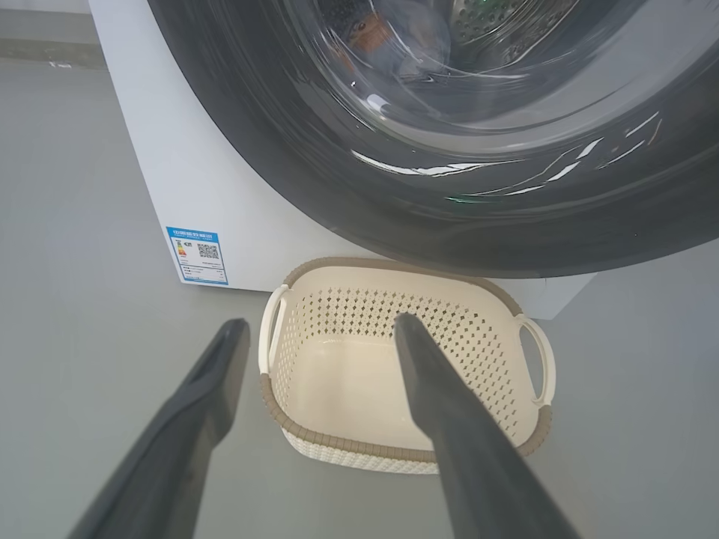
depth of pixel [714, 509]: 438 mm
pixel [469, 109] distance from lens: 349 mm
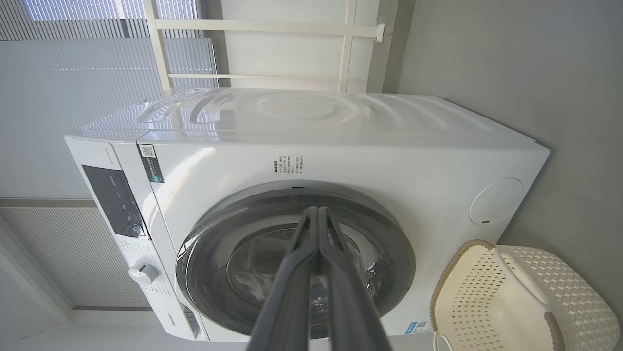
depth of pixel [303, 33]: 990 mm
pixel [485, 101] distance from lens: 546 mm
